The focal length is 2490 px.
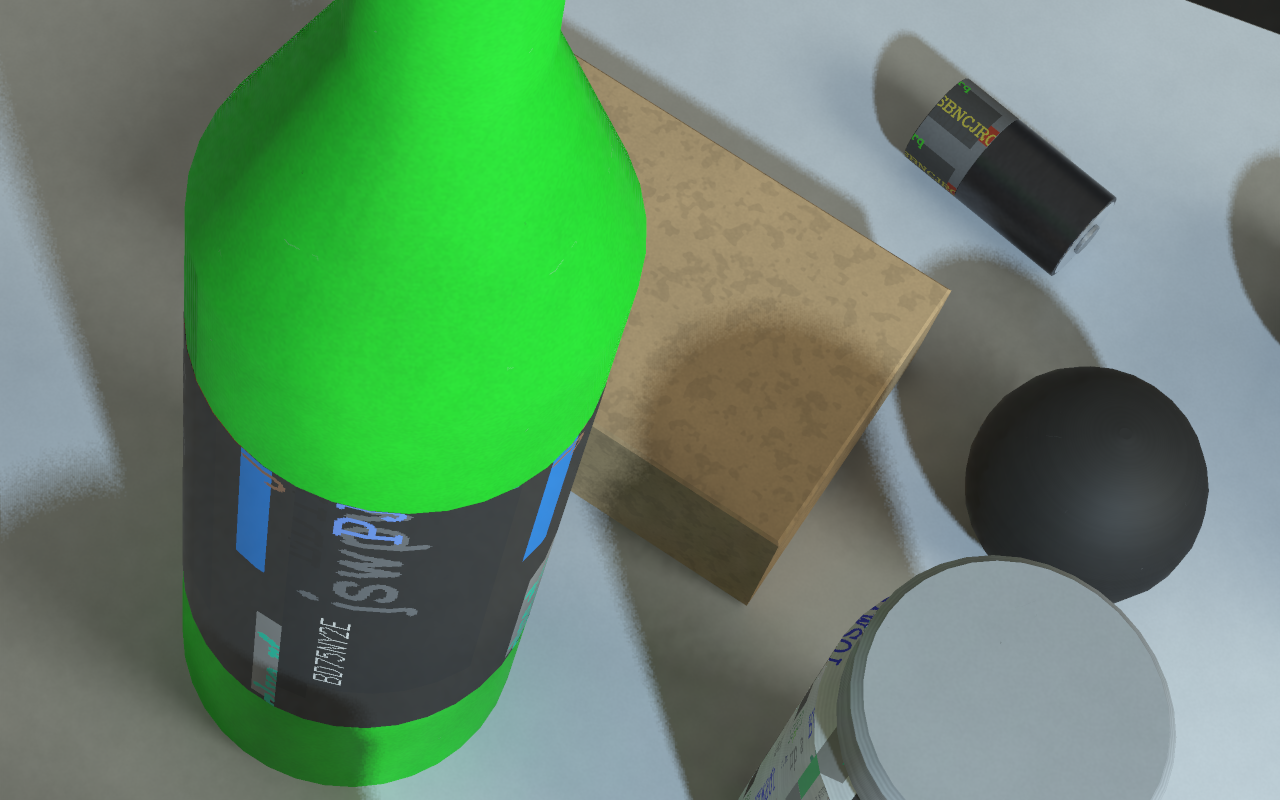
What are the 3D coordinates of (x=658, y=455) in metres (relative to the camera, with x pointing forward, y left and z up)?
(0.564, -0.004, -0.013)

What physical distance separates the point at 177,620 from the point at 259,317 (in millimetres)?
195

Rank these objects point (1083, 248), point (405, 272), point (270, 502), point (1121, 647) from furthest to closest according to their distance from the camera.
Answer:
point (1083, 248) → point (1121, 647) → point (270, 502) → point (405, 272)

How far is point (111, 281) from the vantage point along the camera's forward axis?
60.2 centimetres

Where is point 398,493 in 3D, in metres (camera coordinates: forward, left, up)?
(0.416, 0.040, -0.016)

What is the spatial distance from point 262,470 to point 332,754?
0.128 m

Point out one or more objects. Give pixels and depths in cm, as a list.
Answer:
- battery (1009, 176): 63.1 cm

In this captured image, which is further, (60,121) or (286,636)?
(60,121)

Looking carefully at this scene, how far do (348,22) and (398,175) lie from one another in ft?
0.078

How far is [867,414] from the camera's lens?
1.897ft

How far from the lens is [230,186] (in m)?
0.388

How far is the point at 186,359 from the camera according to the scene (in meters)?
0.434

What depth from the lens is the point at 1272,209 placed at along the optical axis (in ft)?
2.196

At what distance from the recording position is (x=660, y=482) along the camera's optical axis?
567 millimetres

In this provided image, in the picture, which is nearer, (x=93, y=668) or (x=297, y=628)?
(x=297, y=628)

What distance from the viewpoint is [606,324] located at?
1.318 feet

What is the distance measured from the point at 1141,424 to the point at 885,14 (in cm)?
16.4

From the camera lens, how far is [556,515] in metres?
0.472
